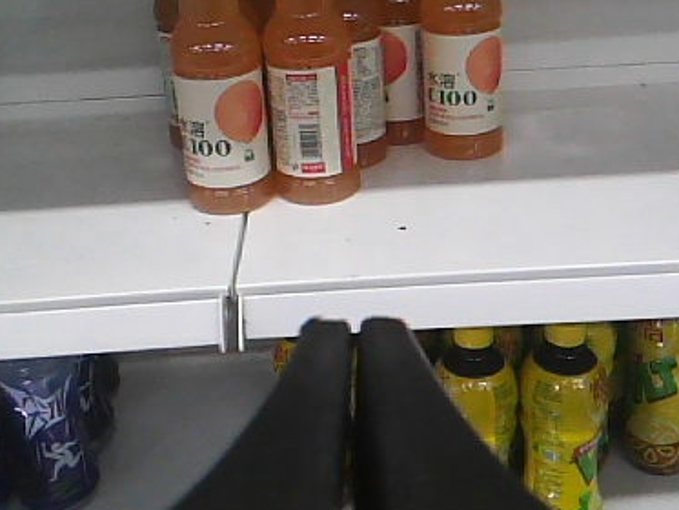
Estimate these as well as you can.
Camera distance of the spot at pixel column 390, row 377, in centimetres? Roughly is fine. 10 centimetres
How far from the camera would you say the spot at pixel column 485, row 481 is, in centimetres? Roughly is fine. 8 centimetres
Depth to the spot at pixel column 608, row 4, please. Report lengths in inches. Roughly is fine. 32 inches
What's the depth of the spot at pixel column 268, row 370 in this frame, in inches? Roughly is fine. 39 inches
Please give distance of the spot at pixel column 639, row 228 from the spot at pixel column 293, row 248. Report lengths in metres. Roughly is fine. 0.23 metres
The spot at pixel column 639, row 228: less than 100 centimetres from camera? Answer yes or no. yes
